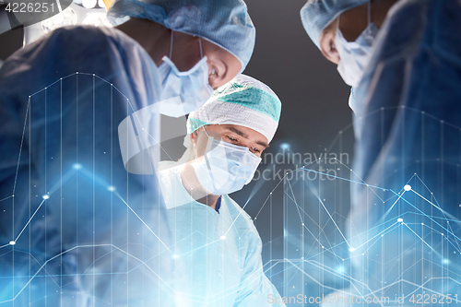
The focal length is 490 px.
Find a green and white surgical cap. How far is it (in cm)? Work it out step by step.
Pixel: (240, 107)
Opposite edges: (189, 114), (281, 104)
Size in pixels = √((281 − 189)² + (114 − 104)²) = 93 px
Actual size ≈ 21.0 cm
Distance from the camera = focal length × actual size / size in pixels = 490 × 21.0 / 93 = 110.6 cm
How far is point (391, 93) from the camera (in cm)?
75.1
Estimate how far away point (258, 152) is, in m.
1.12
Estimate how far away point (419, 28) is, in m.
0.74
